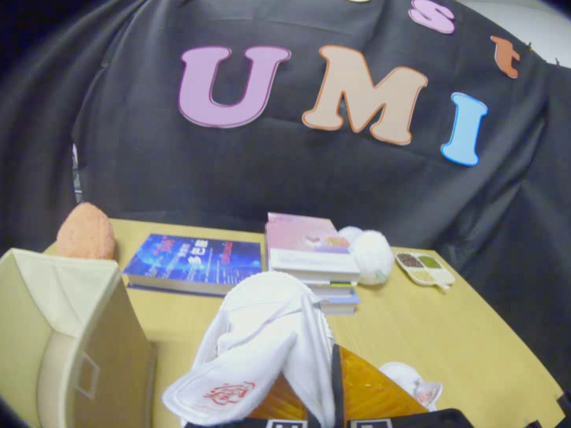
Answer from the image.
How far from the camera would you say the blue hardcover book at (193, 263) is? ~46.2 cm
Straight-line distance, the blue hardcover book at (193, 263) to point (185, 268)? ~2.6 cm
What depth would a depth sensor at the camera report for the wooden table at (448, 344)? ~34.0 cm
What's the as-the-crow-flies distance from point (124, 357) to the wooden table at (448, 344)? ~50.2 cm
